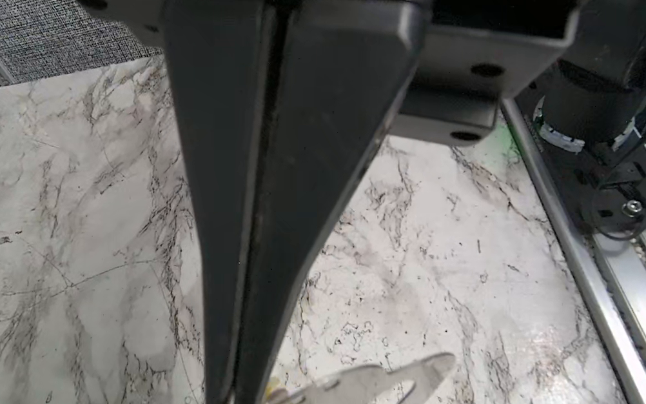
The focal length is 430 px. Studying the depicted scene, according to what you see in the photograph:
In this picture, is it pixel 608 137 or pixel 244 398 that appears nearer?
pixel 244 398

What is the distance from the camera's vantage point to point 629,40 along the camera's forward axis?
0.323m

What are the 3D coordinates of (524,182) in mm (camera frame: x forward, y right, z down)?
(419, 166, -16)

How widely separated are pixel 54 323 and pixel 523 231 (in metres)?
0.421

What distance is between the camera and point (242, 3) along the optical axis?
7.3 cm

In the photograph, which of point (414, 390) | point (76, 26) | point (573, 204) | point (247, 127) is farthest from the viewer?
point (76, 26)

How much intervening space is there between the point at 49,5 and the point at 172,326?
0.529 metres

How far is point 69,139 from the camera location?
1.679 ft

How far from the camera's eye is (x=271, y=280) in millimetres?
82

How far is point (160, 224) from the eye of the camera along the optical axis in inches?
16.68

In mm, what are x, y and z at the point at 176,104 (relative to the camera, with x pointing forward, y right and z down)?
(77, -28, -17)

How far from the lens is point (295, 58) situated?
0.073 meters

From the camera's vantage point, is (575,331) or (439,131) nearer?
(439,131)

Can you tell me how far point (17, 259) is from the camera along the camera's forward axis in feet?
1.358

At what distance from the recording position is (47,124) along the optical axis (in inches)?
21.07

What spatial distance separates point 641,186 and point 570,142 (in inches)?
2.22

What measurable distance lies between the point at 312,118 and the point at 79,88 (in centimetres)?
62.8

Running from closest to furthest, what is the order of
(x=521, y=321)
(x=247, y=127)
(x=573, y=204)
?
(x=247, y=127)
(x=521, y=321)
(x=573, y=204)

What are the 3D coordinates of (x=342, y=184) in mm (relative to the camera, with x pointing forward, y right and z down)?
(78, 3, -3)

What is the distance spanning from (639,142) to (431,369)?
0.770 ft

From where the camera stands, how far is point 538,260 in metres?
0.377

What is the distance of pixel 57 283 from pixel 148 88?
277mm
